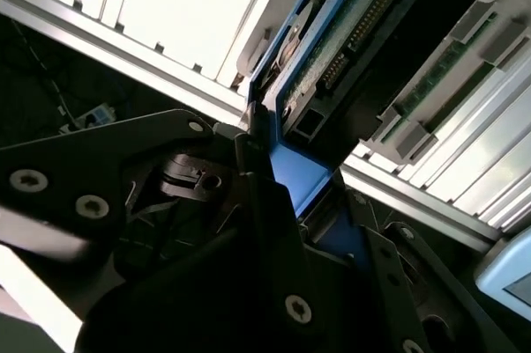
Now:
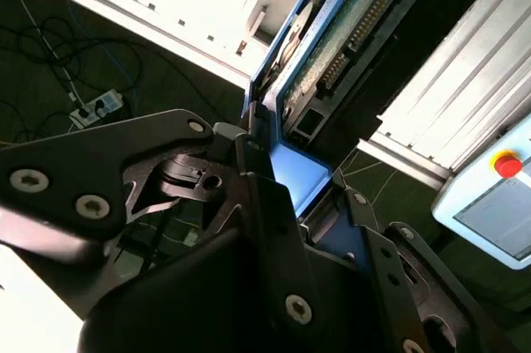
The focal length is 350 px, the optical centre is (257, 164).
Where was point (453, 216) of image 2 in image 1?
[504, 288]
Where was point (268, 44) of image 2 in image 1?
hidden
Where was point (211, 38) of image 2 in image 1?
[197, 68]
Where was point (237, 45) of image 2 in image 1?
[232, 77]
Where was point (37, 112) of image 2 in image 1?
[24, 126]
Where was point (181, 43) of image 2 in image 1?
[159, 75]
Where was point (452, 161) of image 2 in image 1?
[503, 218]
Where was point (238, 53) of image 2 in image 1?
[234, 87]
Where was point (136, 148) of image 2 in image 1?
on the gripper
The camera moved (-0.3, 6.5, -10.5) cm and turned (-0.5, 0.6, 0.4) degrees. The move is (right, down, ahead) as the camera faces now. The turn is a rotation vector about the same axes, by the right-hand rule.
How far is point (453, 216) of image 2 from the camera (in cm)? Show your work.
In image 1: (504, 288)
Lens distortion: small
Corrected for the turn = (504, 288) rotated by (0.5, -0.6, -0.4) degrees = (499, 282)
Disparity in y = 282 - 216 = 66 px
Pixels from centre = 282 - 164 = 118 px
Depth = (focal length * move down - pixels from centre * move ahead) / disparity = (350 * 6.5 - 118 * (-10.5)) / 66 = (2275 - (-1239)) / 66 = 3514 / 66 = 53.2 cm
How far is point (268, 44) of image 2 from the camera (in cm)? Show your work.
In image 1: hidden, so can't triangulate
Depth: about 40.4 cm
